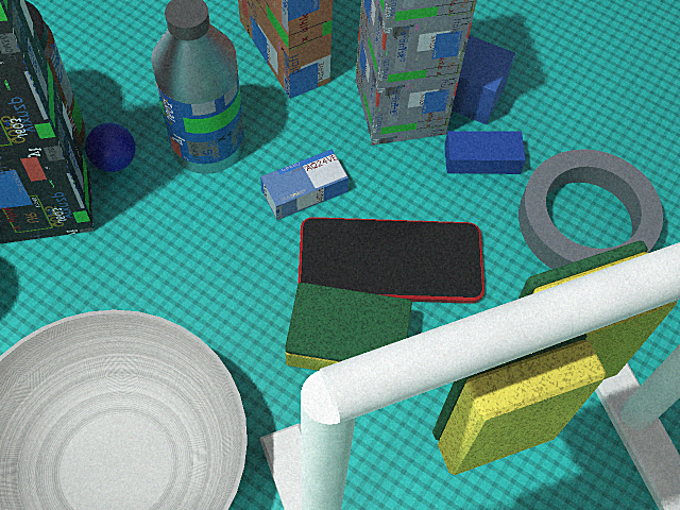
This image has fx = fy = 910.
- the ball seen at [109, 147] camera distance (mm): 722
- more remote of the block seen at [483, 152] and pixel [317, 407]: block seen at [483, 152]
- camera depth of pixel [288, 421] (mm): 659
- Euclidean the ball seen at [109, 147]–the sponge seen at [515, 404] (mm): 447
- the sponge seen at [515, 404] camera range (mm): 387
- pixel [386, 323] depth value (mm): 664
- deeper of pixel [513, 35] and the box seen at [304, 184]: pixel [513, 35]
